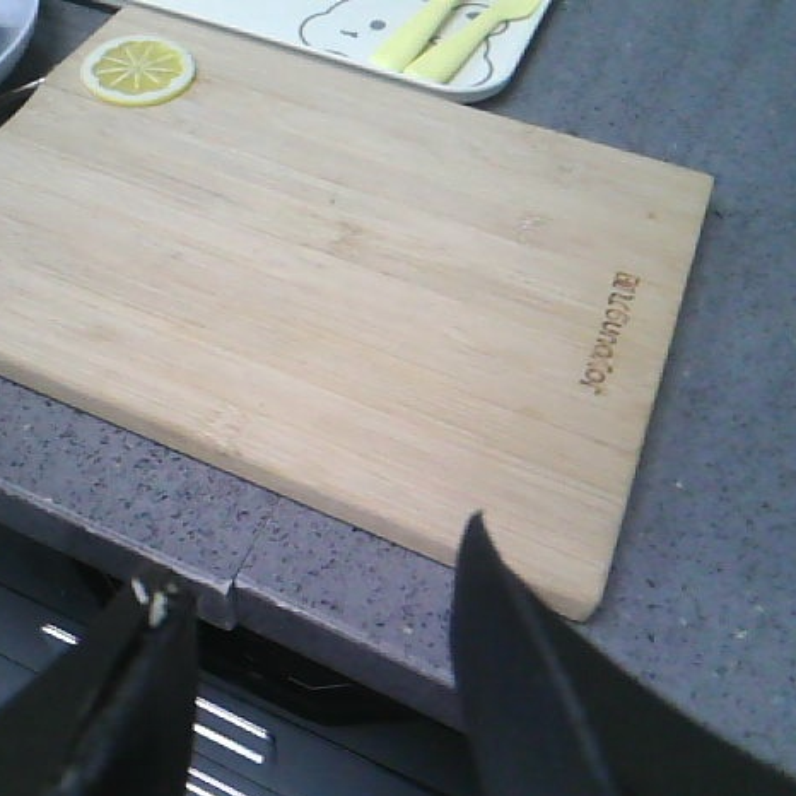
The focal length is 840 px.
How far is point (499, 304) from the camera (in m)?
0.349
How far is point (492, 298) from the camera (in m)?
0.352
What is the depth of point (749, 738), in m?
0.266
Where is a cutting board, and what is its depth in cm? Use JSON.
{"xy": [388, 299], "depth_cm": 35.0}
